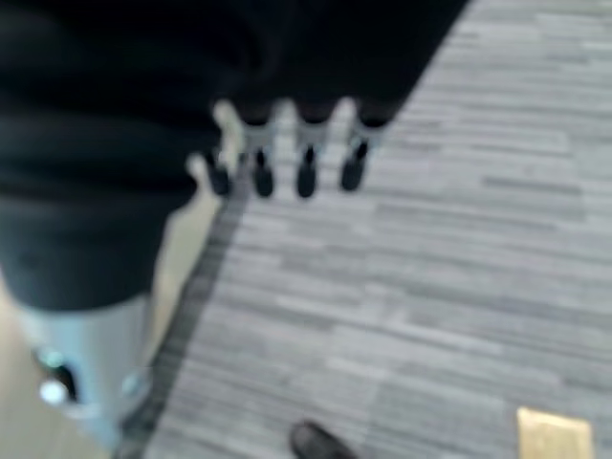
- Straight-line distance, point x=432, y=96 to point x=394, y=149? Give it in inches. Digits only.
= 9.7
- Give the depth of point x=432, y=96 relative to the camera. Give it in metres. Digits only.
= 0.919
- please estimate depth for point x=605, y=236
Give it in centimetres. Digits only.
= 63.9
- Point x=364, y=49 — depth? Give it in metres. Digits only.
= 0.069
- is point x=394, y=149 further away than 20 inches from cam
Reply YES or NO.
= YES
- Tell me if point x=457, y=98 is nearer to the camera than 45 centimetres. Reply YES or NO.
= NO
